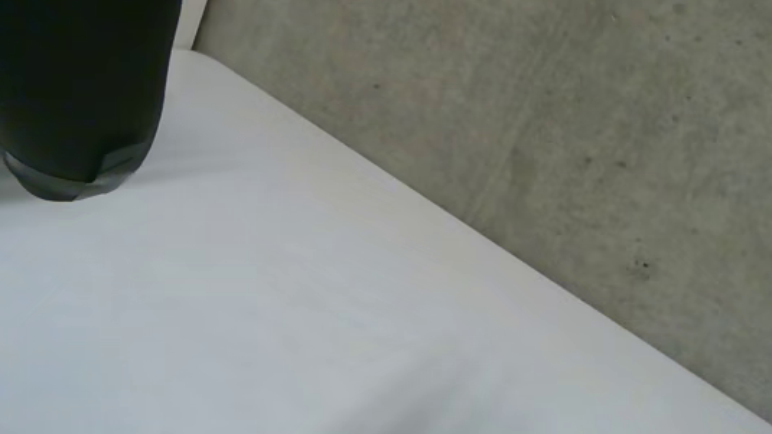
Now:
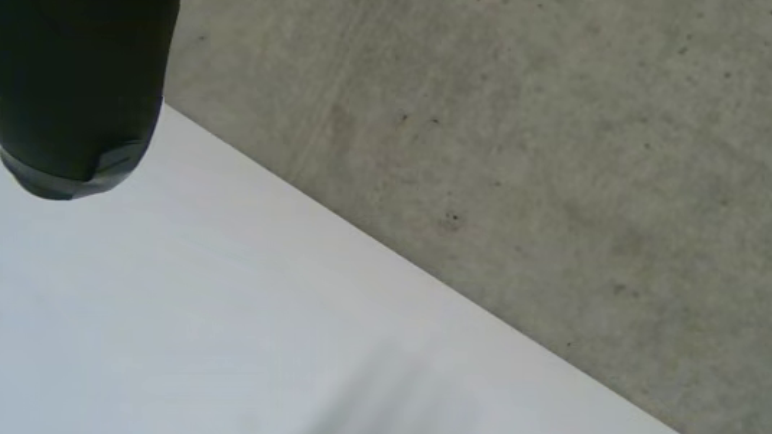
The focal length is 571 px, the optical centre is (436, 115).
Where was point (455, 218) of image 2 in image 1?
[645, 266]
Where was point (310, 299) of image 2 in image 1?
[514, 349]
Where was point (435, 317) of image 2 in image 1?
[634, 373]
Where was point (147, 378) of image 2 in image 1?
[393, 427]
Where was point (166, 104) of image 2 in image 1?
[348, 147]
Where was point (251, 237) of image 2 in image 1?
[448, 281]
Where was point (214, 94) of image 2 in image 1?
[392, 137]
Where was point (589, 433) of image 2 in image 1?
out of view
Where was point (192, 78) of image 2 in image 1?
[372, 122]
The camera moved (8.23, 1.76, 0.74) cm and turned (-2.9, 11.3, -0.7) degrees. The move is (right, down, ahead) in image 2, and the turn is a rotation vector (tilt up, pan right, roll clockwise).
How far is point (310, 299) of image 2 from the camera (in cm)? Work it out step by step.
In image 1: (514, 349)
Lens distortion: small
Without the rotation = (514, 349) rotated by (2.9, -11.3, 0.7) degrees = (398, 315)
Shift in x = 398 - 310 = 88 px
Pixels from centre = 398 - 436 = -38 px
Depth = (focal length * move right - pixels from centre * move ahead) / shift = (571 * 8.23 - (-38) * 0.74) / 88 = (4699.33 - (-28.12)) / 88 = 4727.45 / 88 = 53.7 cm
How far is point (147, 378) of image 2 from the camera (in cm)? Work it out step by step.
In image 1: (393, 427)
Lens distortion: small
Without the rotation = (393, 427) rotated by (2.9, -11.3, 0.7) degrees = (275, 399)
Shift in x = 275 - 147 = 128 px
Pixels from centre = 275 - 436 = -161 px
Depth = (focal length * move right - pixels from centre * move ahead) / shift = (571 * 8.23 - (-161) * 0.74) / 128 = (4699.33 - (-119.14)) / 128 = 4818.47 / 128 = 37.6 cm
